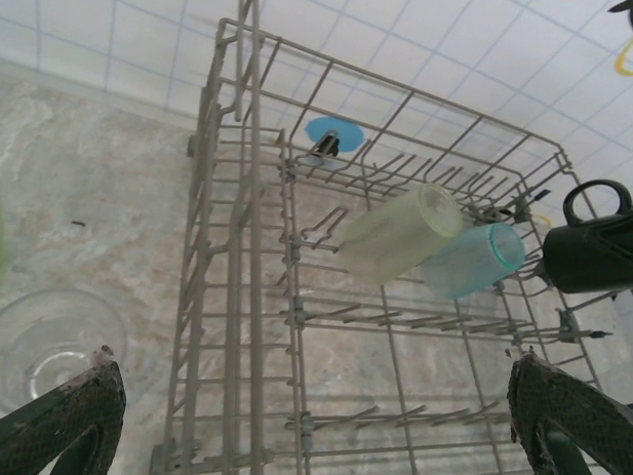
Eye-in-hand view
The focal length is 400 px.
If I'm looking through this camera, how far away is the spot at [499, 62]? 50.4 centimetres.
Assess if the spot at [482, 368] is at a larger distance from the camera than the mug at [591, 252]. Yes.
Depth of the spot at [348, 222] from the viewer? 54.8 centimetres.
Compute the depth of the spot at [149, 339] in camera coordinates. 36.2 centimetres.
